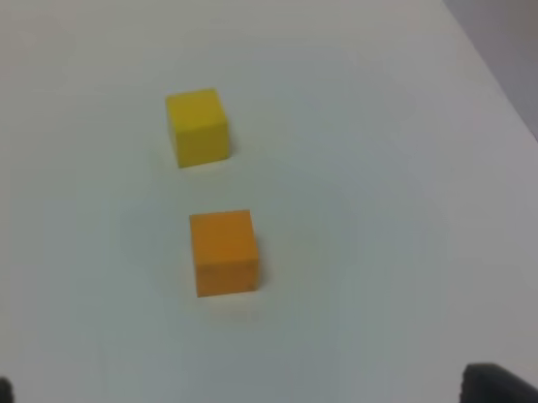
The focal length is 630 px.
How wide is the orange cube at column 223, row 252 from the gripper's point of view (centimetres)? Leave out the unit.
4.0
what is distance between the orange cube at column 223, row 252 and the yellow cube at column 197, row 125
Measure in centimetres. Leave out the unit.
11.8
